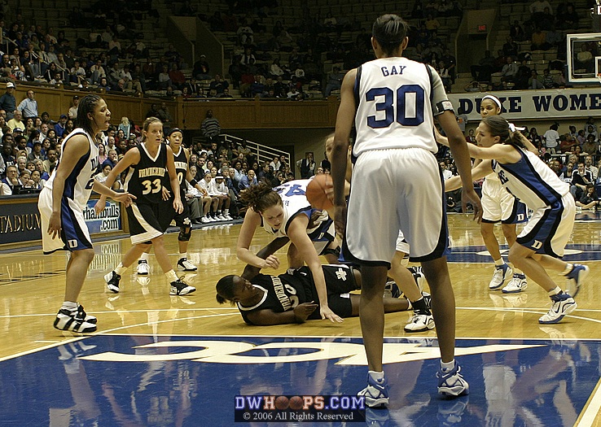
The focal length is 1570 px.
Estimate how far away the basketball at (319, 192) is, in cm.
967.2
